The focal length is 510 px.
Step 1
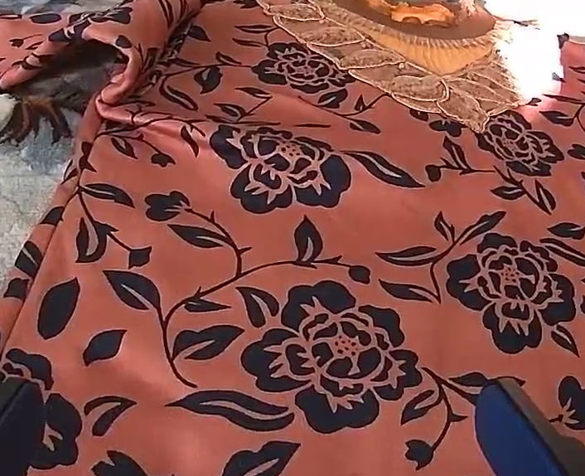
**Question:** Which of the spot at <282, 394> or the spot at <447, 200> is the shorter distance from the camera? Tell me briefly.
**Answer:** It's the spot at <282, 394>.

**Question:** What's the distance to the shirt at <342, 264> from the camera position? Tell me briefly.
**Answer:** It's 251 millimetres away.

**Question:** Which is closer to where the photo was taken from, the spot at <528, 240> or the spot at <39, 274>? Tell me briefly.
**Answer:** The spot at <39, 274> is in front.

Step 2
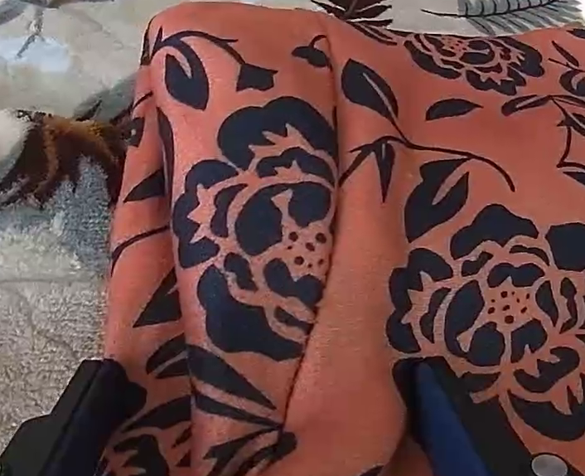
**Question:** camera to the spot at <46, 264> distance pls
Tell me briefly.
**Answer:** The camera is 154 millimetres from the spot at <46, 264>.

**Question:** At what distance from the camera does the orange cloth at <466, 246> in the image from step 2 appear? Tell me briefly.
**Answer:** 128 millimetres, roughly.

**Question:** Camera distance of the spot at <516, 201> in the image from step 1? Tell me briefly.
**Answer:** It's about 289 millimetres away.

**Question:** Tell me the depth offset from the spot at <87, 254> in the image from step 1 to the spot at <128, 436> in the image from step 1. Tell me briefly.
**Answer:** Estimated -53 millimetres.

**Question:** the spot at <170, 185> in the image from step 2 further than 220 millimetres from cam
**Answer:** No.

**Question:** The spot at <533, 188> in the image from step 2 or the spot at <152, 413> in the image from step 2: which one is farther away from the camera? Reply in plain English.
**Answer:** The spot at <533, 188> in the image from step 2, by depth.

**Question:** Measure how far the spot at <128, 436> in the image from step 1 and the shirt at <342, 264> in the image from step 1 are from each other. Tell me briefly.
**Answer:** My estimate is 129 millimetres.

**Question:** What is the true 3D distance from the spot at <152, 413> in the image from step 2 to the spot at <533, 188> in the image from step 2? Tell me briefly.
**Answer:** Close to 122 millimetres.

